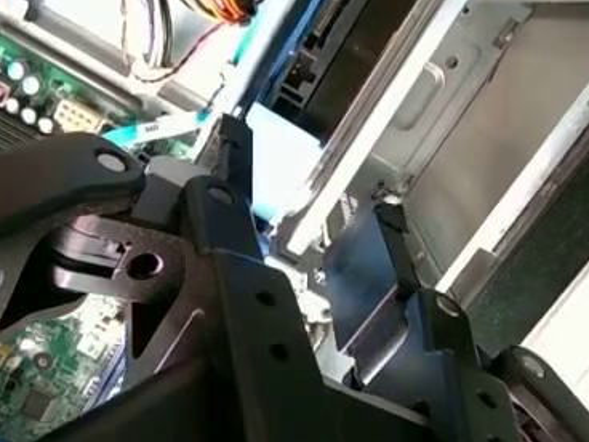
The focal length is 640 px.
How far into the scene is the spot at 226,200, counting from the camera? 11.3 centimetres.
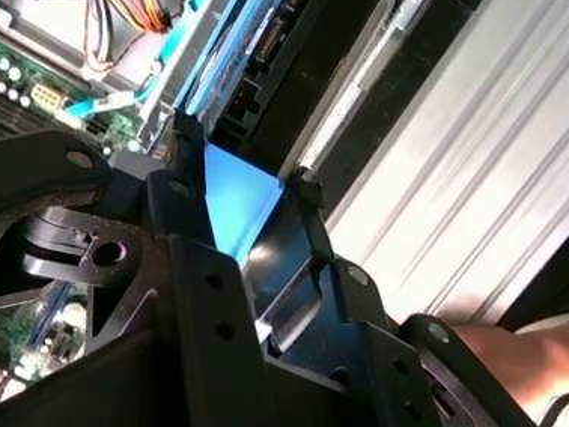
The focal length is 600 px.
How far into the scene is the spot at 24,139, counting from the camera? 9.9 centimetres.
